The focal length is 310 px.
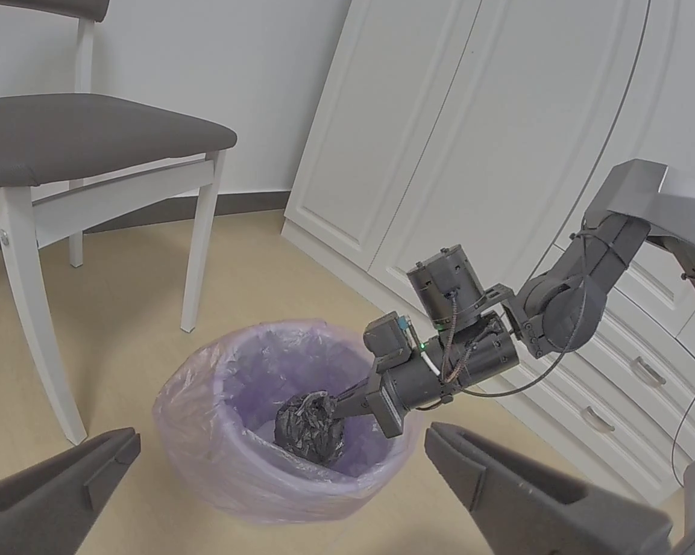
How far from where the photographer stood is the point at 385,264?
0.970 meters

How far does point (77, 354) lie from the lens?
43.7 cm

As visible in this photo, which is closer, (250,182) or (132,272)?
(132,272)

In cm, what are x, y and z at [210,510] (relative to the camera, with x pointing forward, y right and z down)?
(35.8, -18.2, 34.5)

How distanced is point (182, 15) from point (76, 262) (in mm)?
734

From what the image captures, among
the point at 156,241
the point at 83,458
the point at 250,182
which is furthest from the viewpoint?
the point at 250,182

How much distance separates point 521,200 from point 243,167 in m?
0.933

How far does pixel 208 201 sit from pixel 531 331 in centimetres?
48.2

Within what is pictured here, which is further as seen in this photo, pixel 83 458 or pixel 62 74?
pixel 62 74

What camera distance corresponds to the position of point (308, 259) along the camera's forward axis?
1.127 m

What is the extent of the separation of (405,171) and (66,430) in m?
0.951

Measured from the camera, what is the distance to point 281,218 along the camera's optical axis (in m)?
1.348

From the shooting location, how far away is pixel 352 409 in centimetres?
30.4

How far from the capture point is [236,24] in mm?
744

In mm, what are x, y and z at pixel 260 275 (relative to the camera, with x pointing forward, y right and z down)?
(915, -262, -5)

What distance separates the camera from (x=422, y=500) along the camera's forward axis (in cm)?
52.3

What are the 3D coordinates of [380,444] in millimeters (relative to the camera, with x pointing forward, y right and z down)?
(333, 44, 188)

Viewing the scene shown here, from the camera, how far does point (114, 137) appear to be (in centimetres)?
22.4

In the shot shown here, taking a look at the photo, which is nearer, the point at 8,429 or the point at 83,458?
the point at 83,458

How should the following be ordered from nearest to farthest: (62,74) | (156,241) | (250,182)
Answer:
(62,74) → (156,241) → (250,182)

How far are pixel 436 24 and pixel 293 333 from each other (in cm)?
86.8

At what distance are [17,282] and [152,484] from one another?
1.147ft

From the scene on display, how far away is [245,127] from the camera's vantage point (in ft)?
3.302
